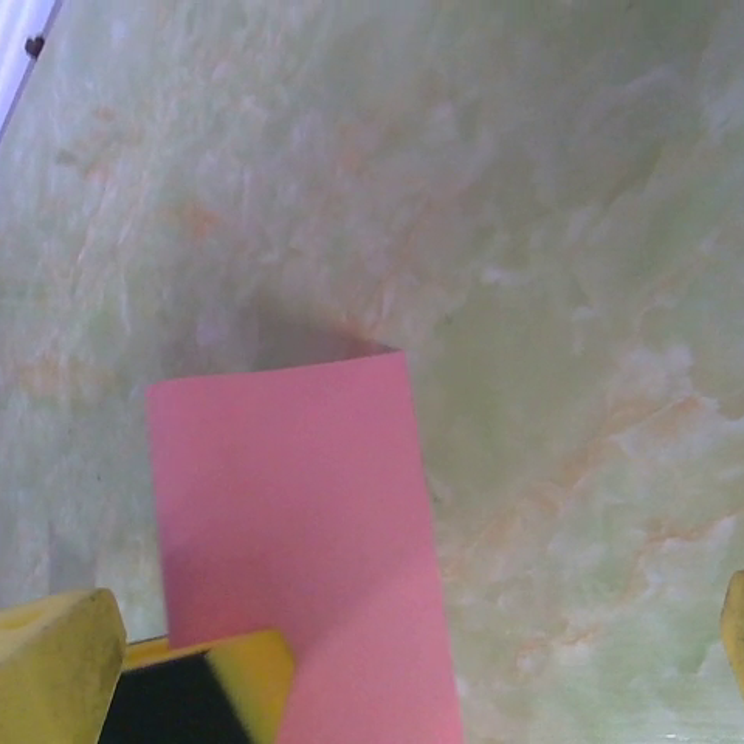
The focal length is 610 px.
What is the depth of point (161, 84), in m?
0.348
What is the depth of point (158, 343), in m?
0.358
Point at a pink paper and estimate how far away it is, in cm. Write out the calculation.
Pixel: (296, 515)
Edges: (164, 581), (433, 547)
Size in pixels = √((433 − 164)² + (581 − 547)²) = 271 px
Actual size ≈ 9.5 cm
Distance from the camera = focal length × actual size / size in pixels = 610 × 9.5 / 271 = 21.4 cm
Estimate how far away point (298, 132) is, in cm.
26.8
